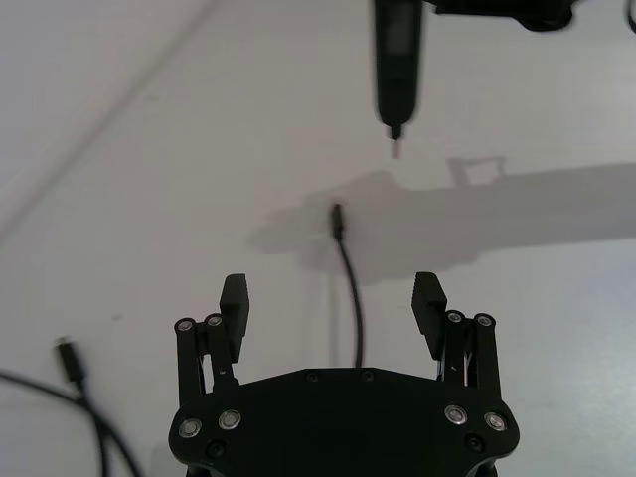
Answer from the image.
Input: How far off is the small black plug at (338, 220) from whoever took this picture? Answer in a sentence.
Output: I'd estimate 12.1 in.
